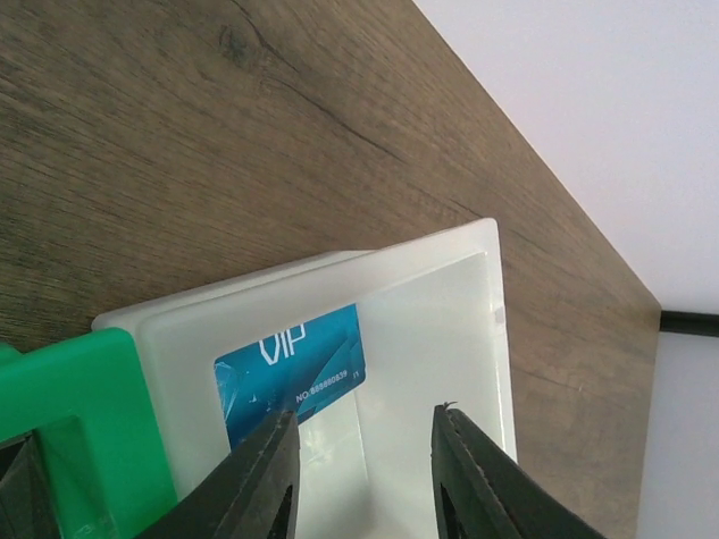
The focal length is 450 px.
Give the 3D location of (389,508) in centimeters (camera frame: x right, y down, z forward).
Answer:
(1.4, 11.5, 21.0)

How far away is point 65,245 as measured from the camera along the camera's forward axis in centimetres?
13.1

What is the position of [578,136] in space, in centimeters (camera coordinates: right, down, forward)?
(16.3, -9.9, 32.7)

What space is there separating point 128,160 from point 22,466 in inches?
3.58

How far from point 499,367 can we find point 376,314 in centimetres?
5.5

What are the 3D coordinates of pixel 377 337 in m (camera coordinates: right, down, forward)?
(0.008, 0.030, 0.193)

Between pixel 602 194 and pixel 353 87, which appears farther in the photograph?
pixel 602 194

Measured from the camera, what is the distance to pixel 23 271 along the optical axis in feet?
0.41

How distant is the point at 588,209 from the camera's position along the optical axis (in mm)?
428

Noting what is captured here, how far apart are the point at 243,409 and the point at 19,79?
11.8 cm

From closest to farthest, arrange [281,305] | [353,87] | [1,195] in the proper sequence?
[281,305], [1,195], [353,87]

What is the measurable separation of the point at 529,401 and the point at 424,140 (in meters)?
0.23

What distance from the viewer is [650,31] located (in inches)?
8.99

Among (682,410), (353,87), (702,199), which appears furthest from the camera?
(682,410)

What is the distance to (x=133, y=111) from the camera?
0.472 ft

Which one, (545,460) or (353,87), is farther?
(545,460)

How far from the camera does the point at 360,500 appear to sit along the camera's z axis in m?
0.21

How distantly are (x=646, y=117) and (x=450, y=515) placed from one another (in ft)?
1.01

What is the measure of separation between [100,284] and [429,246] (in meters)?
0.10

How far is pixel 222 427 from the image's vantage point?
0.271ft

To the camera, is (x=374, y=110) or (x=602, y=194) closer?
(x=374, y=110)

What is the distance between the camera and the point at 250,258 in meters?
0.17

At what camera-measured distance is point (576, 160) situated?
0.36m
